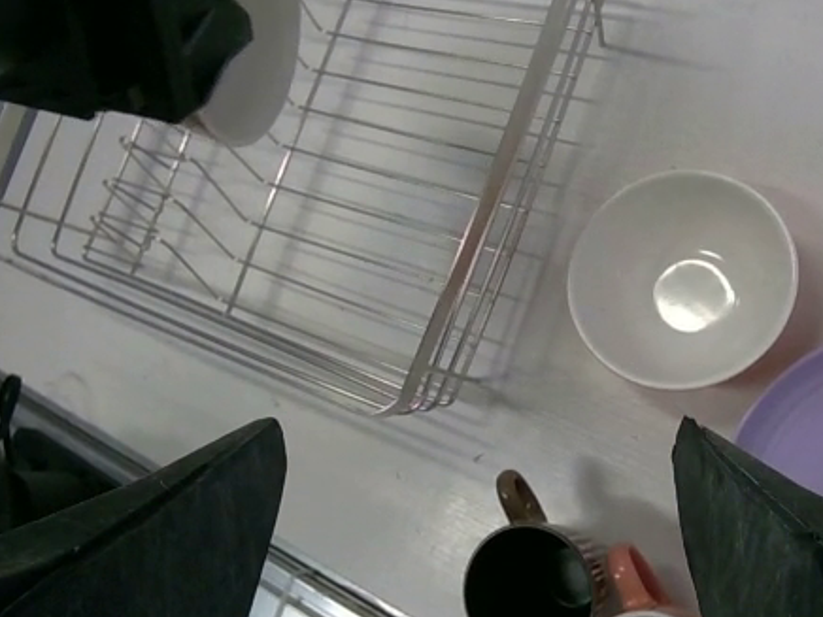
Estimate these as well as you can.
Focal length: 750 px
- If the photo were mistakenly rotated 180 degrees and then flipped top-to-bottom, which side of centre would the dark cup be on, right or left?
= left
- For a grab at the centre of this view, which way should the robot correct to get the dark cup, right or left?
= right
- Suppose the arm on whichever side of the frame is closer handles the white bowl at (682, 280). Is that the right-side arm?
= yes
